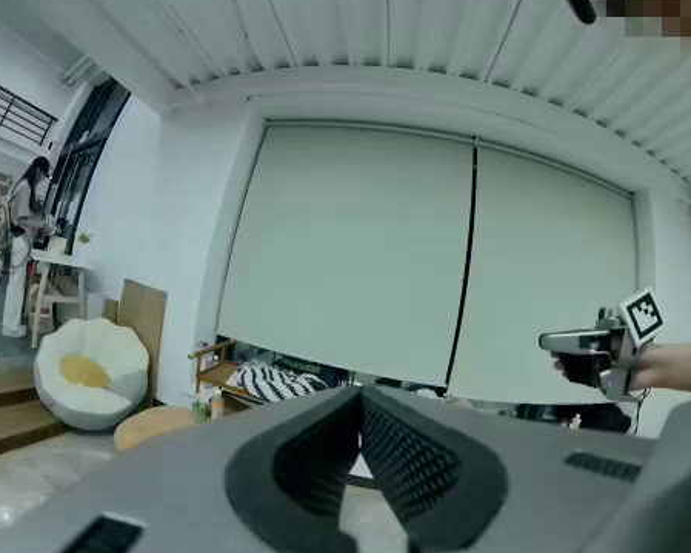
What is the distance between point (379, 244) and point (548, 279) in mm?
1300

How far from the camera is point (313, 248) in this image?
65.21 inches

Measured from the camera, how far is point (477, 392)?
1.39m

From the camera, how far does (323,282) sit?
63.99 inches

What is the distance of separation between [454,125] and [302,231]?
143.4cm

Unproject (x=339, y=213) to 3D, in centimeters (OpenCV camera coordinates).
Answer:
(-4.7, -45.7, 164.5)

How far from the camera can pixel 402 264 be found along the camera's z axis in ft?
5.07

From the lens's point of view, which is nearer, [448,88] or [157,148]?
[448,88]

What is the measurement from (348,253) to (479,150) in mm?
1314

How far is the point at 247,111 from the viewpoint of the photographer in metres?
1.64

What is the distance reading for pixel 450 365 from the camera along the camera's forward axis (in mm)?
1448

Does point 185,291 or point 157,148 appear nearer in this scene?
point 185,291

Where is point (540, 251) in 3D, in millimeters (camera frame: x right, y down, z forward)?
(1437, -179, 1383)

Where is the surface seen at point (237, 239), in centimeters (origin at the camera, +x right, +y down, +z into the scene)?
(-86.4, -29.3, 176.9)

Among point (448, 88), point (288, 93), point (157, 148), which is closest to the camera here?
point (448, 88)

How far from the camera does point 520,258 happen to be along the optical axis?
140.8cm

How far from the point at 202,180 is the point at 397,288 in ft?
5.69

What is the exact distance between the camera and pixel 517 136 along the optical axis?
1.36 metres

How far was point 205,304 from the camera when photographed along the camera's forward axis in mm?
1607

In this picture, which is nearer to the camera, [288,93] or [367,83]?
[367,83]

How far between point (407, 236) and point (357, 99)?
1119 mm

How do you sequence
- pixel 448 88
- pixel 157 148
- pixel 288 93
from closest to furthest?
pixel 448 88 → pixel 288 93 → pixel 157 148

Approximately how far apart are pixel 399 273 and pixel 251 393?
1.15 m
